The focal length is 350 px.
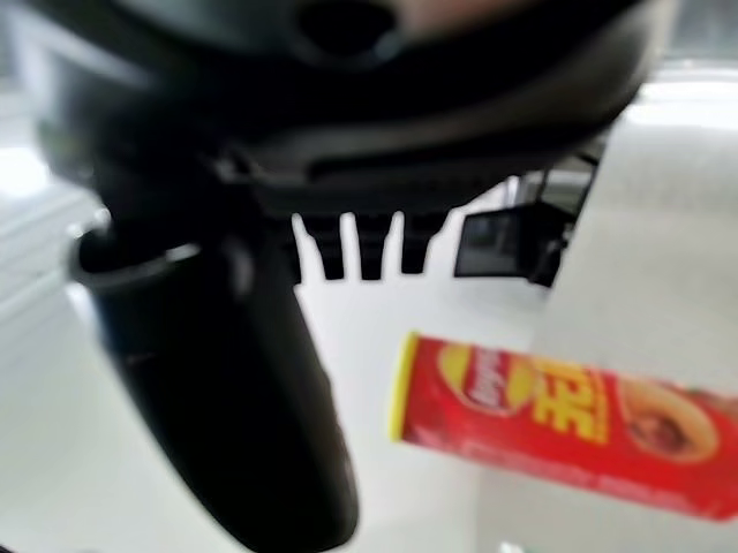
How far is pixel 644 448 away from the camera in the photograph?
0.516 feet

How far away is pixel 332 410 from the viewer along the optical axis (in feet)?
0.29

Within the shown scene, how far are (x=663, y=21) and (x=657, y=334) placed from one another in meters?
0.45

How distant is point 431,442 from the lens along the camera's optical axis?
0.577ft

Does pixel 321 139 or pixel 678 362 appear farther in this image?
pixel 678 362

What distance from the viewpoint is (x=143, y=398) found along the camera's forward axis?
58 millimetres

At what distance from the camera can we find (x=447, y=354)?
0.19 metres

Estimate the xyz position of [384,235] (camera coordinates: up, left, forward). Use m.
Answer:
(0.023, -0.007, 0.152)

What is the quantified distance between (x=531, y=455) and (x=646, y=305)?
35.0 centimetres

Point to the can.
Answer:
(566, 419)

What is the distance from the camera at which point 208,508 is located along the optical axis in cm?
7.4

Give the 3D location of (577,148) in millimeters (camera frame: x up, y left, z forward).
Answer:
(26, -39, 65)

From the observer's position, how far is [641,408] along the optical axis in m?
0.16

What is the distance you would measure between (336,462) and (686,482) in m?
0.17

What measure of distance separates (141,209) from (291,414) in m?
0.05

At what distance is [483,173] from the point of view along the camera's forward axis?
0.07m

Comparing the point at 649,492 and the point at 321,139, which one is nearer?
the point at 321,139

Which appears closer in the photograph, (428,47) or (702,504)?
(428,47)
